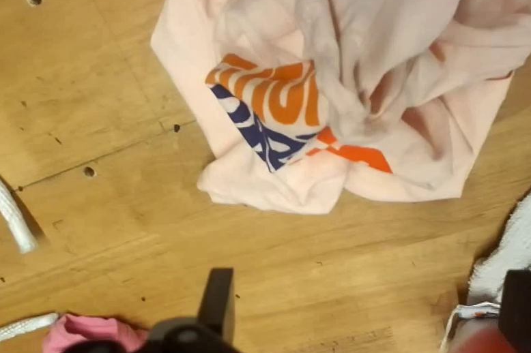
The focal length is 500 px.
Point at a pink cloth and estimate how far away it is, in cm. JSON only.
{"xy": [405, 41], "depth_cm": 20.7}
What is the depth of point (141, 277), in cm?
46.1
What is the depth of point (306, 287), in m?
0.437
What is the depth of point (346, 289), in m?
0.431
